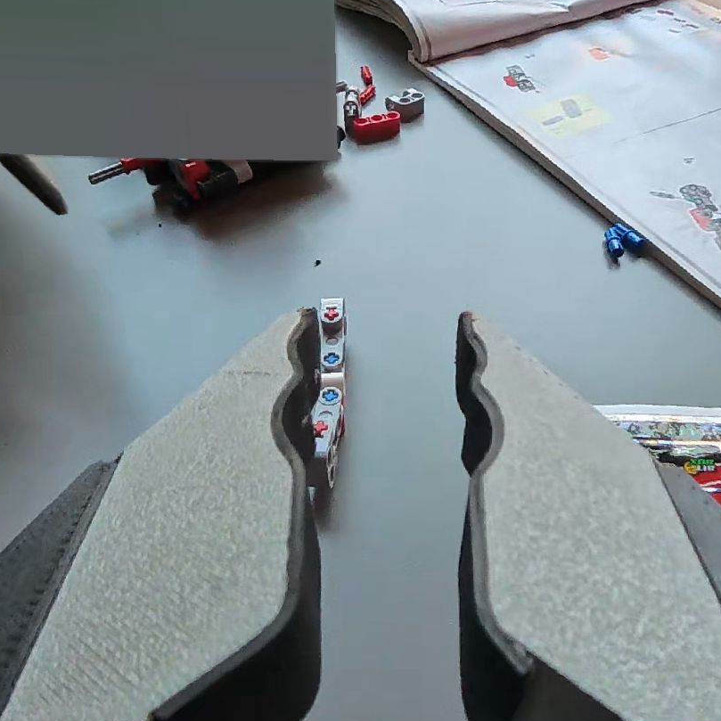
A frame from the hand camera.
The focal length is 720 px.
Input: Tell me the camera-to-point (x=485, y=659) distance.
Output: 7.0 centimeters
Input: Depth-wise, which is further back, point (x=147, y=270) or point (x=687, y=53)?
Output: point (x=687, y=53)
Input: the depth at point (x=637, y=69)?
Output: 38.3 centimeters
